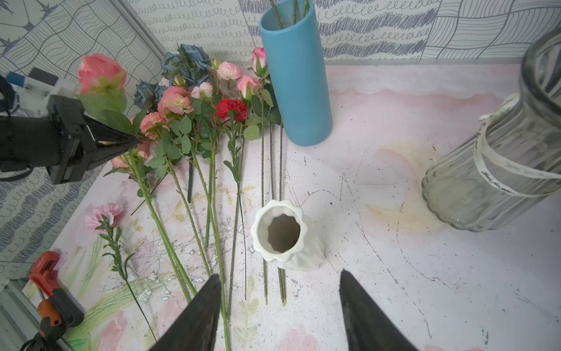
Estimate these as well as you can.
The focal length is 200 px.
Is the red carnation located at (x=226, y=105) situated farther than 0.9 meters from the tips of the gripper's fingers, straight-line?
No
Would the gripper be moving toward the blue vase if it traveled left?
No
does moving the blue vase to the red carnation mean bringing it closer to the camera or farther from the camera?
Farther
Should the gripper move down or up in the image to stay away from the blue vase?
Down
